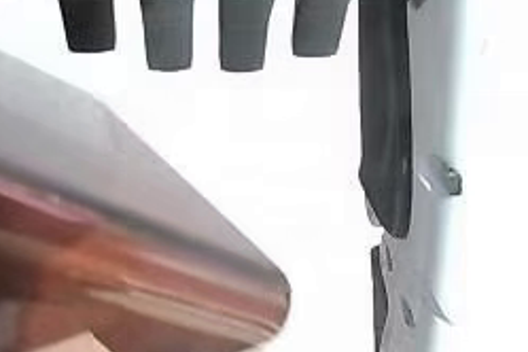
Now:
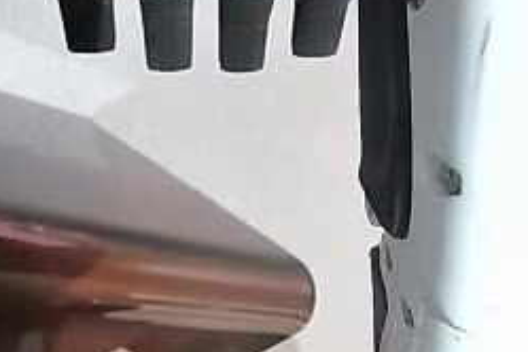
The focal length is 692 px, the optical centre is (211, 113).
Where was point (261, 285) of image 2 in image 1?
[240, 289]
